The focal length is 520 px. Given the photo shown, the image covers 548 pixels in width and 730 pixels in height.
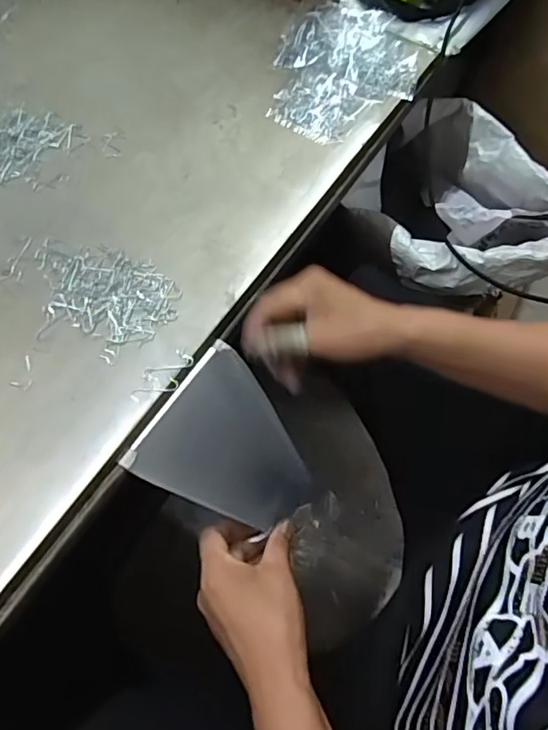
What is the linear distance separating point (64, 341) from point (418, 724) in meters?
0.349

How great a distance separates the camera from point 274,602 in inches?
16.59

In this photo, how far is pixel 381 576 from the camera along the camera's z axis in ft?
3.467

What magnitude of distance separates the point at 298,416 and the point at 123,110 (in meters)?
0.657

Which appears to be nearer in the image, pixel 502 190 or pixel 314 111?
pixel 314 111

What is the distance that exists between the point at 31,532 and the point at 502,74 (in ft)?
4.803

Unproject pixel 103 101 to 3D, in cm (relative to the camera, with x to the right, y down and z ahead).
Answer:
(-18.9, -29.6, 54.1)

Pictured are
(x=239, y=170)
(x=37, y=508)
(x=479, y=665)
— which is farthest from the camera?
(x=239, y=170)

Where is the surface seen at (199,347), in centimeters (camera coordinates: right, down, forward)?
(-5.9, -2.1, 43.5)

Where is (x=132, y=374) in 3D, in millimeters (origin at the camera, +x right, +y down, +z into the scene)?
(-110, 0, 428)

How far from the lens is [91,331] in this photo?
0.442 metres

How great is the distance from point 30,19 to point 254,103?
34.2 cm

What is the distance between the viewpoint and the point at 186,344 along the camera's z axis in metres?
0.436

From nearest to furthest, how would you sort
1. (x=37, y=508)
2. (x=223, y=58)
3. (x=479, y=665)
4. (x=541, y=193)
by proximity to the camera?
(x=479, y=665)
(x=37, y=508)
(x=223, y=58)
(x=541, y=193)

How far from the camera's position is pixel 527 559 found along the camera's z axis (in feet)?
1.025

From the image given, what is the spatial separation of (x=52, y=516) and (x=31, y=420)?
0.073 m

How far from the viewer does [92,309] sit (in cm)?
44.8

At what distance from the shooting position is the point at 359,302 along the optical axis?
0.406 m

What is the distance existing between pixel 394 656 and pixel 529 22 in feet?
4.607

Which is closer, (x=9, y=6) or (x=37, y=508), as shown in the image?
(x=37, y=508)

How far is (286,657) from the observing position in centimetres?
40.5

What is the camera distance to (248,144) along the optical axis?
1.716 ft

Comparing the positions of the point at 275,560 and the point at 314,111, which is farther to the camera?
the point at 314,111
